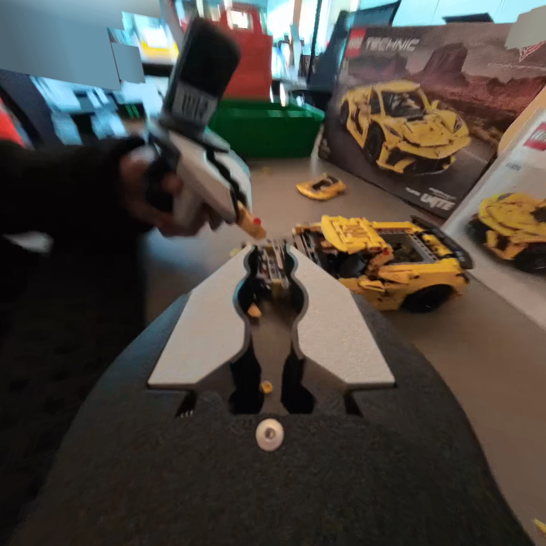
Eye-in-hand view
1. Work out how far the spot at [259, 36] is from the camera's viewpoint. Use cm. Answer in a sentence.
Relative to the camera, the spot at [259, 36] sits at a depth of 90.8cm.
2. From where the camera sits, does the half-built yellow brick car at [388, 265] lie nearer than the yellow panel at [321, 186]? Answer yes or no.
yes
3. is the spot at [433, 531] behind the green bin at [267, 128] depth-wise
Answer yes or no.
no
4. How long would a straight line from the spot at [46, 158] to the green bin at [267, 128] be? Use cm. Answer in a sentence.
The direct distance between the spot at [46, 158] and the green bin at [267, 128] works out to 44.6cm.
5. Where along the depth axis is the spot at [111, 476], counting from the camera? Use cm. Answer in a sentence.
The z-distance from the camera to the spot at [111, 476] is 4.4cm.
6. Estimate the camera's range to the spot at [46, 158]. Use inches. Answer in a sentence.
In camera coordinates, the spot at [46, 158] has a depth of 9.9in.
